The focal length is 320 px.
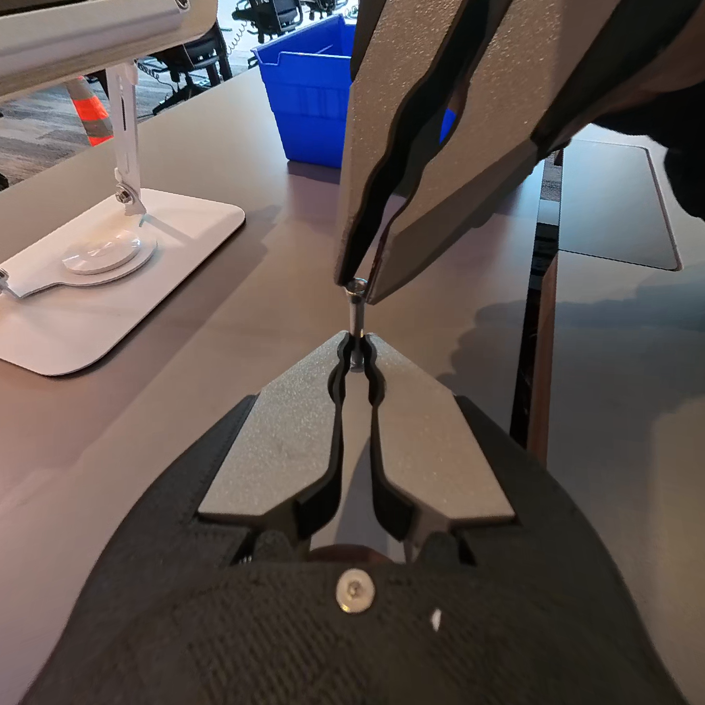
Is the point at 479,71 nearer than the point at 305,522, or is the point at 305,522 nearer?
the point at 305,522

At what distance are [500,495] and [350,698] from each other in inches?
1.72

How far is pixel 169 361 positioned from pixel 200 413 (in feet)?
0.173

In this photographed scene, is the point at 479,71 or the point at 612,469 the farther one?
the point at 612,469

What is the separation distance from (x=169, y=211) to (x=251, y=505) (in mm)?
369

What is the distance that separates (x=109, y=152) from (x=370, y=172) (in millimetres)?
523

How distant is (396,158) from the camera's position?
0.357ft

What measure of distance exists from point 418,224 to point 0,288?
0.326m

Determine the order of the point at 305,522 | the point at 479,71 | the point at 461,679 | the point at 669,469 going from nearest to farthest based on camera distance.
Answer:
the point at 461,679 < the point at 305,522 < the point at 479,71 < the point at 669,469

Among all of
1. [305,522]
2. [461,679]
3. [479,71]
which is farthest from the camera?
[479,71]

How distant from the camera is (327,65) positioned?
318mm

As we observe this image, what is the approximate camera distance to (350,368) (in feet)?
0.461

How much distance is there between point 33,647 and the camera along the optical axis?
0.134 m

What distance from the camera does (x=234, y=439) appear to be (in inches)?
3.16

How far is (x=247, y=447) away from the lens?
0.257ft

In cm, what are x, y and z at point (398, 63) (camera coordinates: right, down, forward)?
(1.4, -8.7, 10.2)

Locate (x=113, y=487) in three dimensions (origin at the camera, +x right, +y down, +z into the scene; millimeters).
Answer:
(-129, 74, 175)

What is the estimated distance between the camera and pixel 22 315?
0.842 feet

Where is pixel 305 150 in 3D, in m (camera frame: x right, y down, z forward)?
(-0.055, -0.238, 0.399)

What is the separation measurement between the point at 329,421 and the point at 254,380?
0.464ft

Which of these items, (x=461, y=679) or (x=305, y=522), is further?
(x=305, y=522)

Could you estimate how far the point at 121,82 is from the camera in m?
0.248

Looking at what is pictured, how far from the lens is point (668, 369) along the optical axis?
0.677 feet
